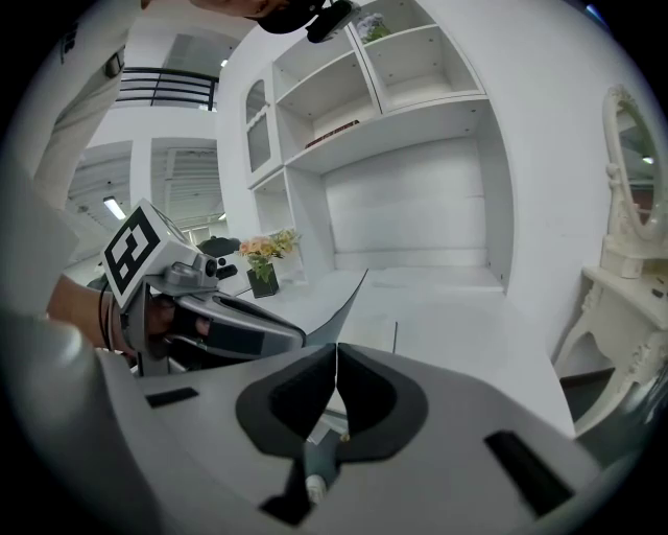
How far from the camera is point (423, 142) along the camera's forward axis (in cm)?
47.6

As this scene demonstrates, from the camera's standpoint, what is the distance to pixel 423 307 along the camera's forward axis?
36.5 centimetres

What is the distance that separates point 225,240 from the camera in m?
1.003

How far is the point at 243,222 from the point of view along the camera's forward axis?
1337 millimetres

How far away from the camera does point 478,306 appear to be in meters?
0.304

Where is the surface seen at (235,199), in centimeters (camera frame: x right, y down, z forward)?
(-99.9, -66.3, 133.6)

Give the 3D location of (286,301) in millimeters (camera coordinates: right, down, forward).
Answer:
(-179, 127, 544)

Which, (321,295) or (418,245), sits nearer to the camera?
(321,295)

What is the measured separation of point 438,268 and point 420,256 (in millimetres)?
91

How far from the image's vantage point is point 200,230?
377.0cm

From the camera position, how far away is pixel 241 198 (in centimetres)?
125.6

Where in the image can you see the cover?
(336, 323)

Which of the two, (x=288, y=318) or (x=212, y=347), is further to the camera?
(x=288, y=318)

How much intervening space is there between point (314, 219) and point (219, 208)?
15.038 ft

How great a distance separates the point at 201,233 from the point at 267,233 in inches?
188.13

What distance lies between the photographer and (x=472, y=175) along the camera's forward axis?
0.425m

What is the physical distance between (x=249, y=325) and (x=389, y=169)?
28.29 inches
